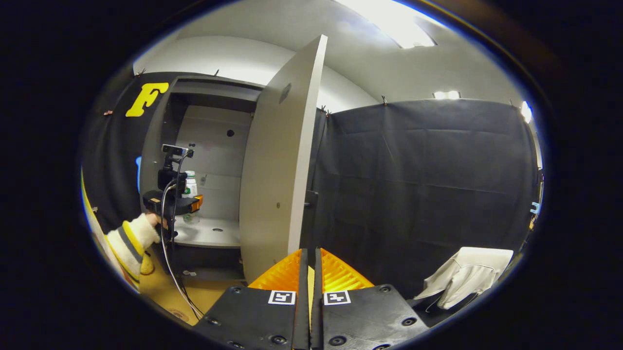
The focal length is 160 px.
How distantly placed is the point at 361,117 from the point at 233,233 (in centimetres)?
122.6

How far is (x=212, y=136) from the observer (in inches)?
24.52

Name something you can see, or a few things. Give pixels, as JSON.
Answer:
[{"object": "open door", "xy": [277, 170]}]

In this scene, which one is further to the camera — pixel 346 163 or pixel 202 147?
pixel 346 163

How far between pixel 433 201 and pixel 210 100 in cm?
126.4

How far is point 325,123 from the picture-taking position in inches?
55.30

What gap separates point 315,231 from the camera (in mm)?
1266

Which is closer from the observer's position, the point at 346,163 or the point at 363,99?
the point at 346,163

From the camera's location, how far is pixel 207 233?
459 mm

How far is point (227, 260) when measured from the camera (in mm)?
565

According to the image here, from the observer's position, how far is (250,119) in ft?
2.398

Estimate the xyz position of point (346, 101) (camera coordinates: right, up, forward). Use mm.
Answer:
(442, 1137, 1754)

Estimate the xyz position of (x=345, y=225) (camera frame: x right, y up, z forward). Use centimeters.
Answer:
(24.5, -39.3, 108.2)

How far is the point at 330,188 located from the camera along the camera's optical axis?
1236 millimetres

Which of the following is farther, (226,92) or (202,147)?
(202,147)

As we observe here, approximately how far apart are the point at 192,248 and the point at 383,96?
5.310 feet

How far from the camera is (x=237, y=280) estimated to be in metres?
0.444

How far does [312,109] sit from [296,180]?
9.2 centimetres
